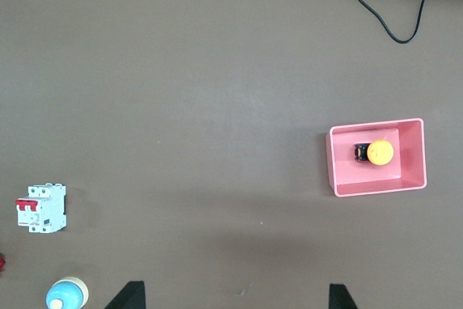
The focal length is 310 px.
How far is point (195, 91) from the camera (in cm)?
53.6
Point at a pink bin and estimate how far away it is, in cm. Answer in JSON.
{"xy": [351, 176], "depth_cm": 55.0}
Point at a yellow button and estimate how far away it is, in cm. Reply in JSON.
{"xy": [380, 152], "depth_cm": 46.8}
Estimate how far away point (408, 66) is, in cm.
53.6
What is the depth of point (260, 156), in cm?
54.8
